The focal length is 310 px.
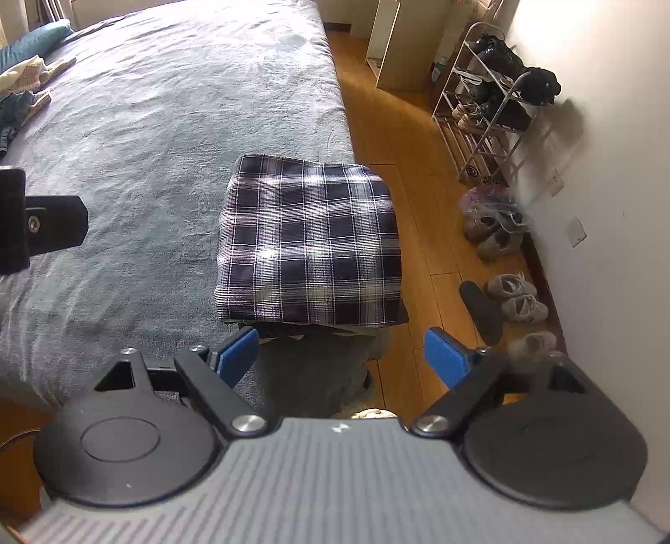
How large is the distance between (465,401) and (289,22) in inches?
50.54

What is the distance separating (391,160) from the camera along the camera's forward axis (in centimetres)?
139.8

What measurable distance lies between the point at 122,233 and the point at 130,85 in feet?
1.749

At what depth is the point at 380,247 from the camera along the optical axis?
16.18 inches

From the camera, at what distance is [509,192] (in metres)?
1.346

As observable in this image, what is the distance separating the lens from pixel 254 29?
2.777ft

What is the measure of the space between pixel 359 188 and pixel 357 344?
0.826 feet

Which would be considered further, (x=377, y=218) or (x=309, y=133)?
(x=309, y=133)

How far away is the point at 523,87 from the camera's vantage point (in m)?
0.864

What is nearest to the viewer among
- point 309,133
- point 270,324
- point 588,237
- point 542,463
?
point 542,463

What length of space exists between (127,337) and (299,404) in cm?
30.0

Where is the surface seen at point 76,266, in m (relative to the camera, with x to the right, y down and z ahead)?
(-0.493, 0.005, 0.438)

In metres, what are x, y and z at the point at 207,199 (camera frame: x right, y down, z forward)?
(-0.247, -0.122, 0.550)

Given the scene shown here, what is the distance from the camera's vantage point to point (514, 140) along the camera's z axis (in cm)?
125.7

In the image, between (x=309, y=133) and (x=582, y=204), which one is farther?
(x=582, y=204)

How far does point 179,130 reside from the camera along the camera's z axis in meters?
0.590

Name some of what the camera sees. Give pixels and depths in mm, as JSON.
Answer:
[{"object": "metal shoe rack", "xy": [486, 104], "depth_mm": 1091}, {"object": "grey bedspread", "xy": [134, 137], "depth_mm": 569}]

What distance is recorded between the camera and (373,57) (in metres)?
1.748
